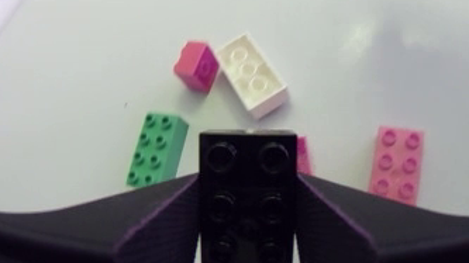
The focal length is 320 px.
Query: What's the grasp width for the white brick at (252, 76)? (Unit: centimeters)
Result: My estimate is 3 centimeters.
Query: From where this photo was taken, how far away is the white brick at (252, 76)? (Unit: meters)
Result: The camera is 0.23 meters from the white brick at (252, 76).
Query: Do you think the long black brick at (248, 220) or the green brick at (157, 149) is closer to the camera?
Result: Looks like the long black brick.
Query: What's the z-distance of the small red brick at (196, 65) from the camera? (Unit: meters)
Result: The camera is 0.24 meters from the small red brick at (196, 65).
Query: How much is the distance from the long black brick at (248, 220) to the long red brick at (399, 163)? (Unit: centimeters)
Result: About 12 centimeters apart.
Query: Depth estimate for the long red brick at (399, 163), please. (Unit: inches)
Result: About 7 inches from the camera.
